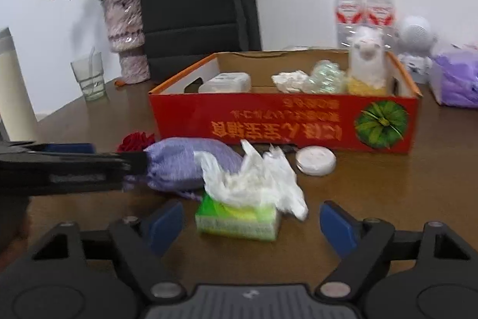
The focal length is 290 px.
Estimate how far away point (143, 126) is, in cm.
44.0
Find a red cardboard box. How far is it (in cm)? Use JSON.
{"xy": [261, 115], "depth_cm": 31.7}
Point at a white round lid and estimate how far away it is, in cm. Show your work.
Position in the image: (314, 161)
Edge pixels: (296, 160), (336, 160)
Size in pixels = 336 - 296 = 40 px
Actual size ≈ 4.1 cm
Depth = focal length * actual size / size in pixels = 290 * 4.1 / 40 = 29.7 cm
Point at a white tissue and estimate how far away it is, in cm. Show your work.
Position in the image: (265, 180)
Edge pixels: (246, 206), (256, 151)
Size in pixels = sqrt((256 - 246)^2 + (206 - 151)^2) = 56 px
Actual size ≈ 4.5 cm
Depth = focal length * actual size / size in pixels = 290 * 4.5 / 56 = 23.3 cm
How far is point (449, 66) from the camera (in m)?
0.378
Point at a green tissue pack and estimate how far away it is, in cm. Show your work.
Position in the image: (220, 219)
Edge pixels: (196, 212), (278, 226)
Size in pixels = sqrt((278 - 196)^2 + (226 - 212)^2) = 83 px
Actual size ≈ 6.6 cm
Depth = focal length * actual size / size in pixels = 290 * 6.6 / 83 = 23.1 cm
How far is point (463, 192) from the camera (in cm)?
22.0
